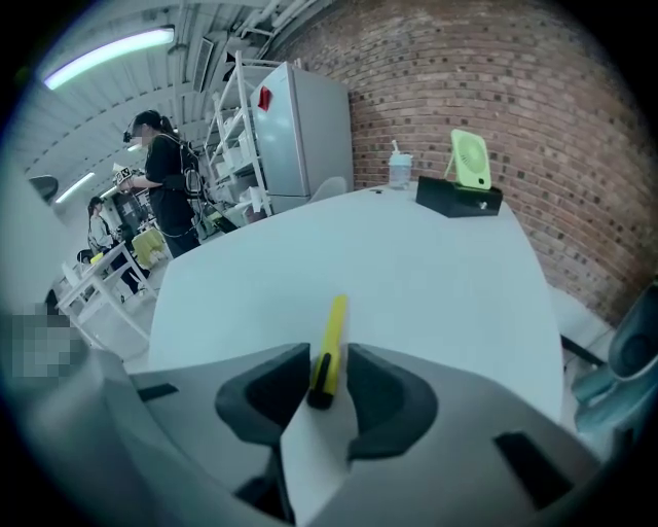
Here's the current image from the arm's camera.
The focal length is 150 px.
Between the cup near (400, 168) and the small green fan near (466, 183), which is nearer the lens?
small green fan
Between pixel (436, 149) and pixel (292, 295), which is nearer the lens?
pixel (292, 295)
Between the white table near (433, 269) and pixel (436, 164), which is nearer the lens?
white table near (433, 269)
Between pixel (254, 249) and pixel (234, 146), which is nearer the lens?
pixel (254, 249)
Between pixel (423, 177) and pixel (298, 152), which is nearer the lens?
pixel (423, 177)
